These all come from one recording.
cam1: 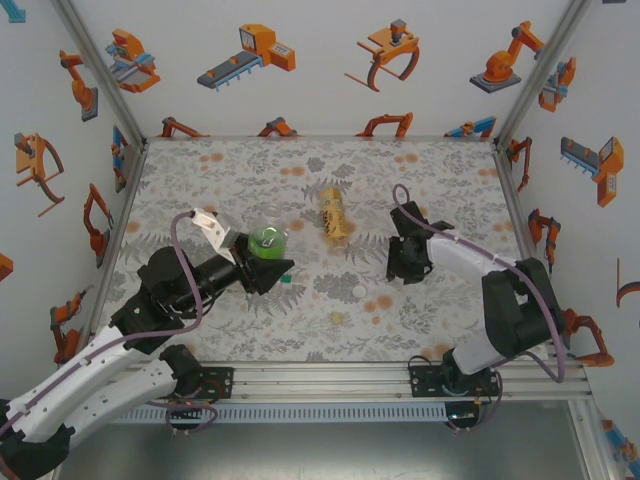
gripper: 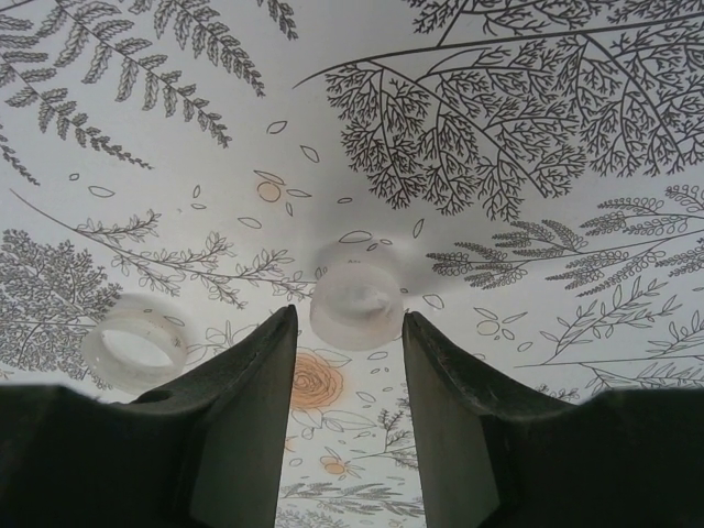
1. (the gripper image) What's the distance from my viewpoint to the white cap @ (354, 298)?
The depth is 15.7 cm.
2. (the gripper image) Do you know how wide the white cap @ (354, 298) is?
About 3.4 cm, judging by the image.
